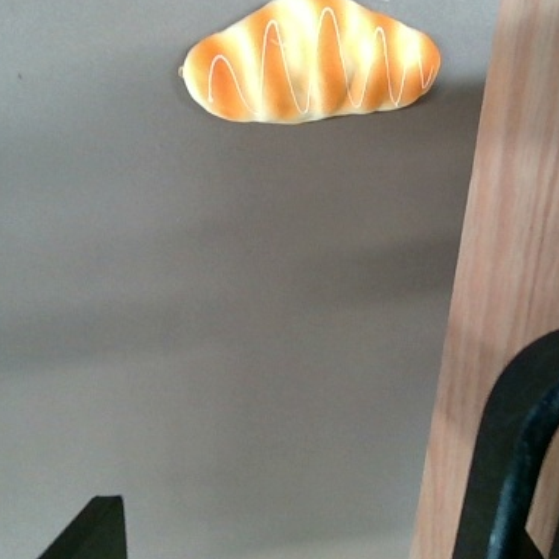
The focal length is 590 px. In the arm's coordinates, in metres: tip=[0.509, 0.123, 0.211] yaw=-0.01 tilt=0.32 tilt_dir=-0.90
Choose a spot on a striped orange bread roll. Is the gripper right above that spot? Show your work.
Striped orange bread roll: pixel (311, 57)
Spot straight below the gripper: (242, 234)
Error right in the image ≈ 0.038 m
Error up in the image ≈ 0.099 m
Image right, in the arm's axes = (cos(yaw), sin(yaw)) = (cos(-0.01), sin(-0.01)) = (1.000, -0.010)
Image up, in the arm's axes = (-sin(yaw), cos(yaw)) = (0.010, 1.000)
Move = error right × image right + error up × image up = 0.038 × (1.000, -0.010) + 0.099 × (0.010, 1.000) = (0.039, 0.099) m
Target = tip + move = (0.509, 0.123) + (0.039, 0.099) = (0.548, 0.222) m
Distance to move = √(0.039² + 0.099²) = 0.106 m
Lined up (within 0.02 m)? 0.106 ≥ 0.02, so no
